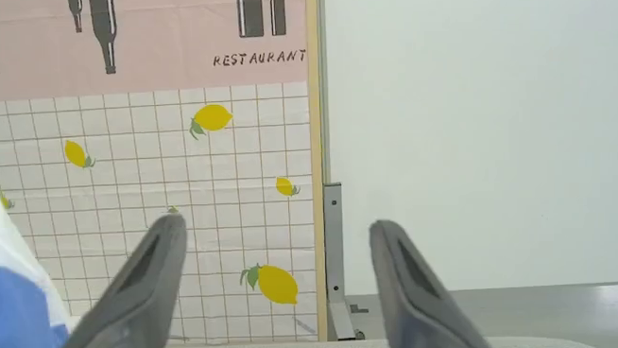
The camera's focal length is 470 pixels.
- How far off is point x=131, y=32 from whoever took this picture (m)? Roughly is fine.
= 0.85
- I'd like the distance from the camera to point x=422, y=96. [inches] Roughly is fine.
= 42
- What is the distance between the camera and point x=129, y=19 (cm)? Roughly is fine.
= 85
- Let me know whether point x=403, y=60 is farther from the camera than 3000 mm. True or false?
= false
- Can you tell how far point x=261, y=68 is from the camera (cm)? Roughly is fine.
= 88
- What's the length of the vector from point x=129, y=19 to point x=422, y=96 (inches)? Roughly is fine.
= 25
